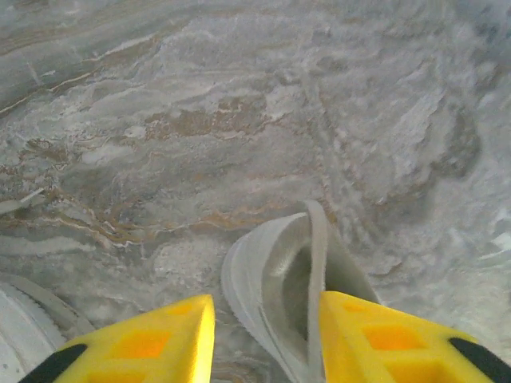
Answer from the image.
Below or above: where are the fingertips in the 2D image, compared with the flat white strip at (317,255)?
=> below
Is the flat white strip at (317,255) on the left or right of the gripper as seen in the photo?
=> right
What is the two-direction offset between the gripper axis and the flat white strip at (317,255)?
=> right 3 centimeters, then down 3 centimeters
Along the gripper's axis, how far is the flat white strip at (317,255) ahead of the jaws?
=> approx. 6 centimeters
